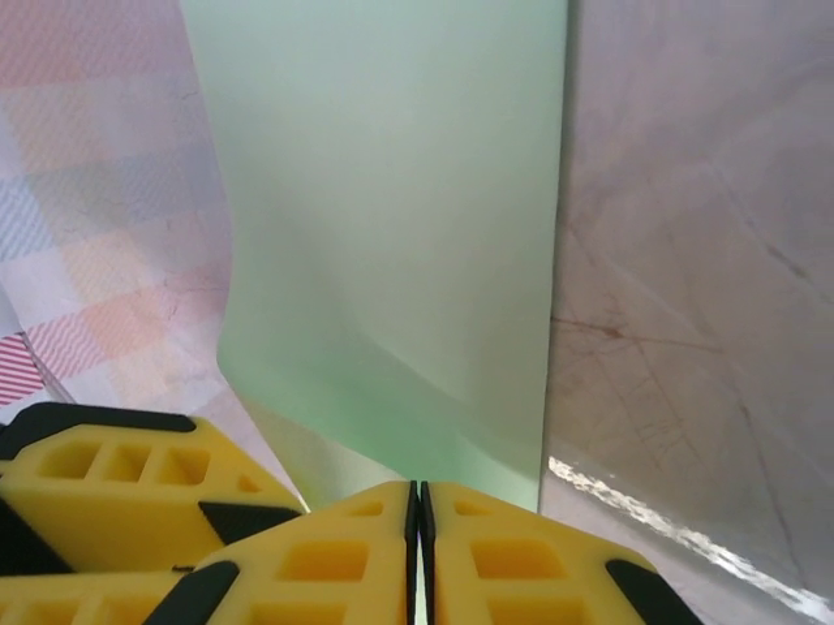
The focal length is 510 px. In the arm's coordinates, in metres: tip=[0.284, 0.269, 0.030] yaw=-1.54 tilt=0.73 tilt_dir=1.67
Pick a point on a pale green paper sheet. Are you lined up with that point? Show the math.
Pale green paper sheet: pixel (386, 130)
Spot straight below the gripper: (482, 449)
Gap right in the image ≈ -0.023 m
Gap up in the image ≈ 0.061 m
Image right, in the arm's axes = (cos(yaw), sin(yaw)) = (cos(-1.54), sin(-1.54)) = (0.031, -1.000)
Image up, in the arm's axes = (-sin(yaw), cos(yaw)) = (1.000, 0.031)
Move = gap right * image right + gap up * image up = -0.023 * (0.031, -1.000) + 0.061 * (1.000, 0.031) = (0.060, 0.025) m
Goal = tip + move = (0.284, 0.269) + (0.060, 0.025) = (0.344, 0.294) m
Distance to move = sqrt(0.060^2 + 0.025^2) = 0.065 m
Lined up (within 0.02 m)? 0.065 >= 0.02, so no
